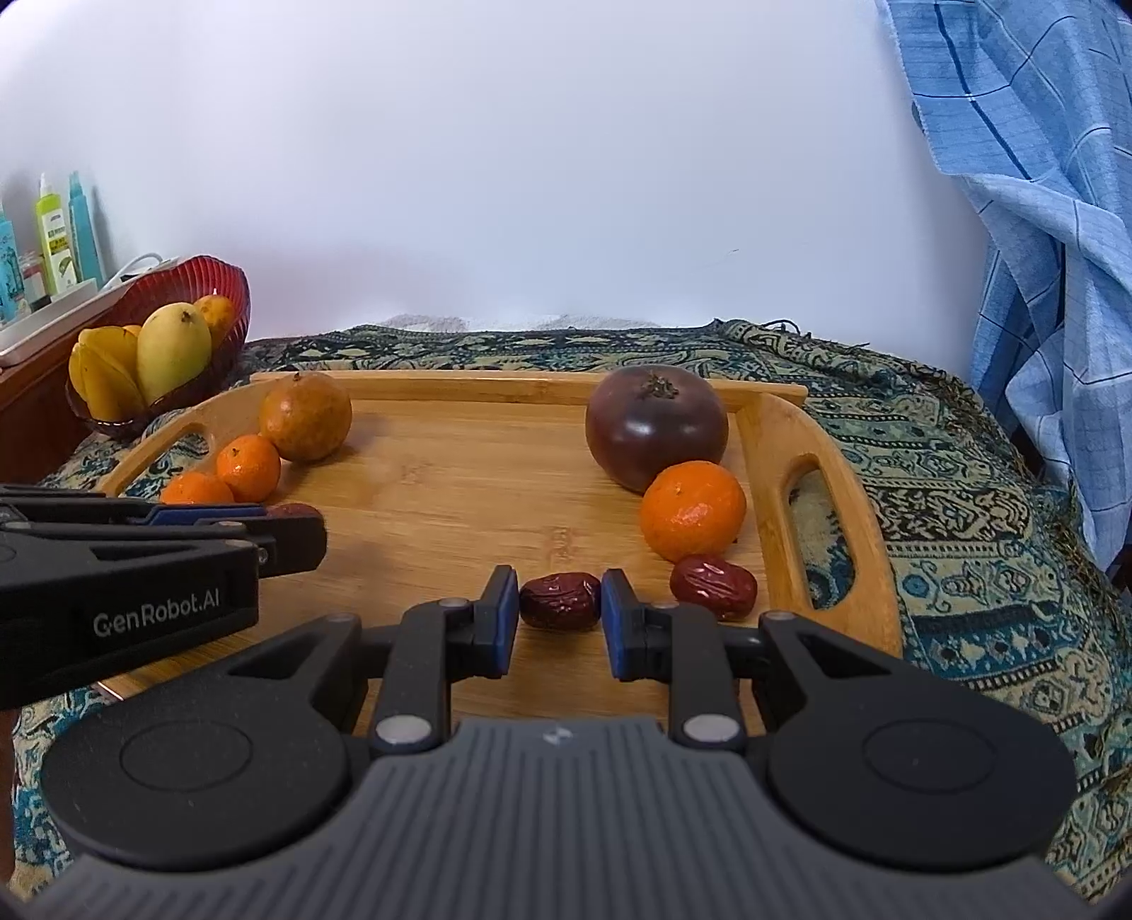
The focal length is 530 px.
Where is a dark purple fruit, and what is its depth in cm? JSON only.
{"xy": [656, 428], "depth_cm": 21.5}
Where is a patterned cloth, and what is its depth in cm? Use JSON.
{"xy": [954, 510], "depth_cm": 22.1}
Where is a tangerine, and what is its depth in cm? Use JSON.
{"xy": [694, 520], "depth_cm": 18.2}
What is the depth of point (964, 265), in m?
0.432
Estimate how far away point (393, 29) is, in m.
0.395
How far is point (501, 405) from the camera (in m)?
0.311
